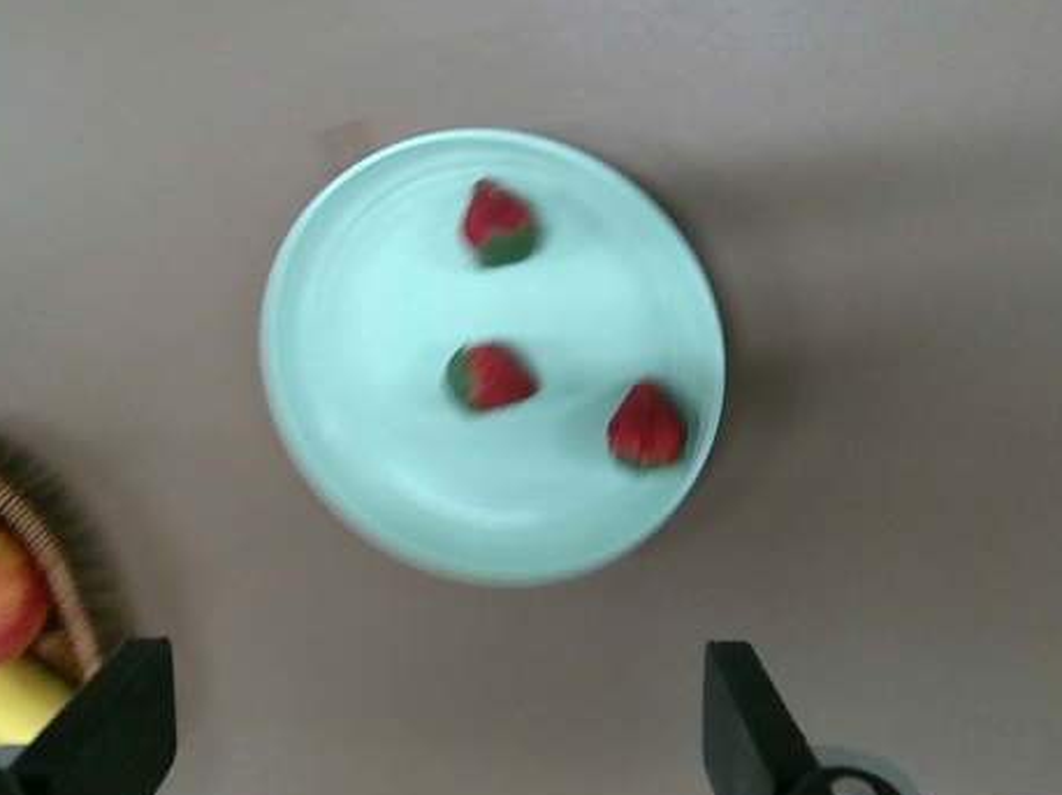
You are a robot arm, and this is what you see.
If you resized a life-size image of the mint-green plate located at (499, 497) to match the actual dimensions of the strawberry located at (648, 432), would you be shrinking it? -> yes
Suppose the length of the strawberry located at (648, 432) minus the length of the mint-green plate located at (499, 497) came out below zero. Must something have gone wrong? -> no
